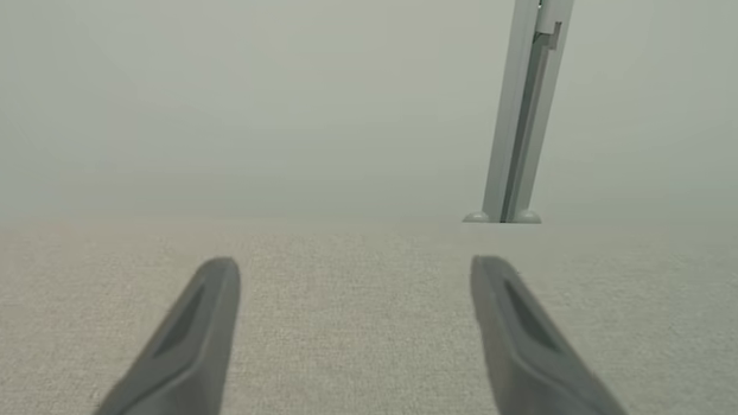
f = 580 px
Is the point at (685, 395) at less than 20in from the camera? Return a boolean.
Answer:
true
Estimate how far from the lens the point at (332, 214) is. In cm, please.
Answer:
82.3cm
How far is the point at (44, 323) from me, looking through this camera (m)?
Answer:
0.328m
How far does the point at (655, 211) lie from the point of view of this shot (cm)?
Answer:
84.6cm
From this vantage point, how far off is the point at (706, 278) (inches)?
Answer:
16.3in
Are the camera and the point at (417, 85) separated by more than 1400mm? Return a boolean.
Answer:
false
